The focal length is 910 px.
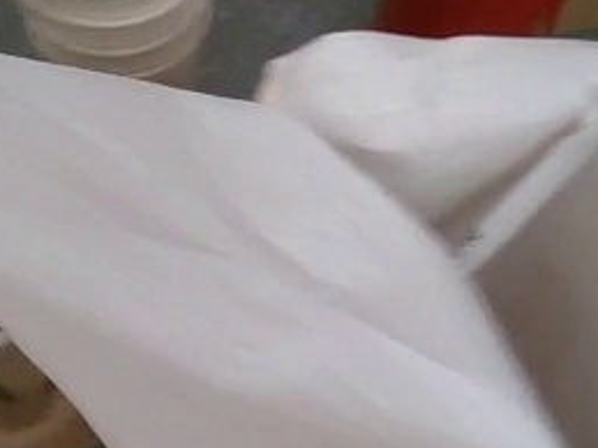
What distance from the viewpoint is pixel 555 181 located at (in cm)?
29.7

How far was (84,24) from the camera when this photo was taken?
0.402 meters

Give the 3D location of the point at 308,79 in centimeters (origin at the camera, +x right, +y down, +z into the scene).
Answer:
(0.2, -3.9, 26.0)

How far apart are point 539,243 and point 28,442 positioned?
8.57 inches

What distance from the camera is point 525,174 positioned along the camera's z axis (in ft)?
1.002

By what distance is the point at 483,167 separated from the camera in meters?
0.304

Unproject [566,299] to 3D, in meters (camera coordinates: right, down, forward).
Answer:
(0.094, 0.027, 0.326)

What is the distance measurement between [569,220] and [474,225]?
0.113ft

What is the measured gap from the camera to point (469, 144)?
291 mm

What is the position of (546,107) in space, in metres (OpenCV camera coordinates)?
(0.072, -0.033, 0.280)

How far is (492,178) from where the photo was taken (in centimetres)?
31.0

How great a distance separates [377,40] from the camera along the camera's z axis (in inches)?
10.24

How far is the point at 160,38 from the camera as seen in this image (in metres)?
0.422

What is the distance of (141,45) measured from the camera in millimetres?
420
